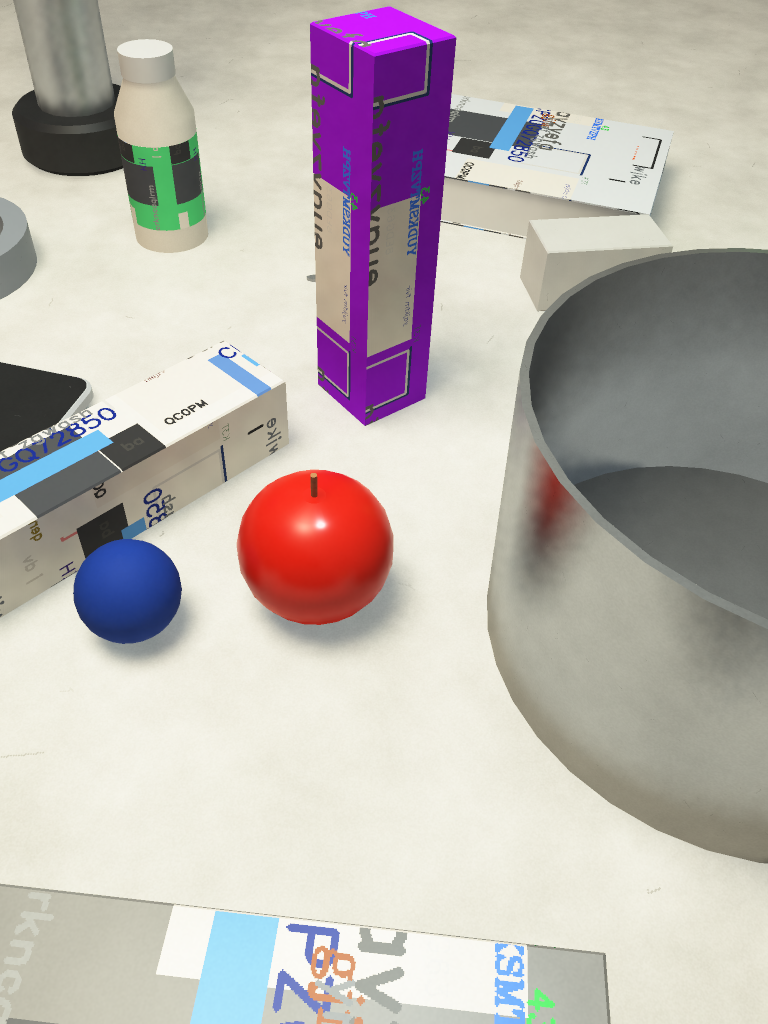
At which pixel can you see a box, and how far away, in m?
(583, 251), 0.496 m

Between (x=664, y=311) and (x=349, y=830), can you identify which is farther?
(x=664, y=311)

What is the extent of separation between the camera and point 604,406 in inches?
15.15

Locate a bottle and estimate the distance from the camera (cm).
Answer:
(159, 150), 50.7 cm

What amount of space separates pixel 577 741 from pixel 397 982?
0.134 m

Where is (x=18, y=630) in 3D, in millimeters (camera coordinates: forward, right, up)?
(349, -144, -47)

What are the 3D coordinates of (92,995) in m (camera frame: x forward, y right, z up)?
(0.181, -0.059, -0.098)

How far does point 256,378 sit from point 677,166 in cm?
43.2

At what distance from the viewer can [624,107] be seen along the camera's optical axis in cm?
74.3

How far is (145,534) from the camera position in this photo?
38.7cm

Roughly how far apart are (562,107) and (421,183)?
441 mm

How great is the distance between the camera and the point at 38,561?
35.1 centimetres

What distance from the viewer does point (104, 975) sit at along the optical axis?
183 mm

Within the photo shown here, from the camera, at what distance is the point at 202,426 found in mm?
379

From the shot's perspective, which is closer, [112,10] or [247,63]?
[247,63]

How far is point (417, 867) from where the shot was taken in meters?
0.289

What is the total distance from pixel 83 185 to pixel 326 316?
0.951ft

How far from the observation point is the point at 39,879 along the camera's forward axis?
282mm

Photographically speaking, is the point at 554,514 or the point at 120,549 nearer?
the point at 554,514
